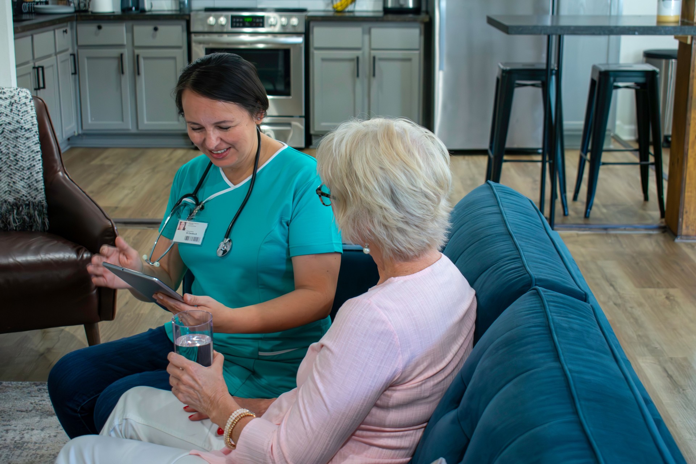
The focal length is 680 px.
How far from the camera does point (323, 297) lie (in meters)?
1.42

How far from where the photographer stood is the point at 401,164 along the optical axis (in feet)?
3.44

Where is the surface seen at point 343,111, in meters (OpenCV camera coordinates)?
(-0.04, -0.96, 5.37)

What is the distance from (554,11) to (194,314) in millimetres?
3846

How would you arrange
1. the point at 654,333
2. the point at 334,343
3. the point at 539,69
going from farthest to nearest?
the point at 539,69, the point at 654,333, the point at 334,343

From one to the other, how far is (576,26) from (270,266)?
2267mm

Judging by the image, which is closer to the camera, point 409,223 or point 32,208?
point 409,223

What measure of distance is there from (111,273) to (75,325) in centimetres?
98

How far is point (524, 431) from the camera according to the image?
0.76 m

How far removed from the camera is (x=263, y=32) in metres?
5.12

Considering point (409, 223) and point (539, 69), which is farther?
point (539, 69)

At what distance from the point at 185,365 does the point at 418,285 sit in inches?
16.9

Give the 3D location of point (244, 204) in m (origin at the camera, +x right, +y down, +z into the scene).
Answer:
(-0.23, -0.06, 1.48)

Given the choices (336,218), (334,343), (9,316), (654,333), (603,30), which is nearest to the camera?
(334,343)

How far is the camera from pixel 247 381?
1.46 meters

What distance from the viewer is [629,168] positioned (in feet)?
16.0

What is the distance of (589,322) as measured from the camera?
1007 mm

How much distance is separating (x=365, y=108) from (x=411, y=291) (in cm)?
446

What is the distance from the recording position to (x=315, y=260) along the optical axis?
1.43m

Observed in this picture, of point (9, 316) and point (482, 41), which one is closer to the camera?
point (9, 316)

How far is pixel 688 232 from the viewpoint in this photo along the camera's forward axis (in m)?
3.51

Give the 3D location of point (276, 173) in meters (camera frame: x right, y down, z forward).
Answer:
(-0.16, -0.13, 1.51)

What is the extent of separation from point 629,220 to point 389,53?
7.54 feet
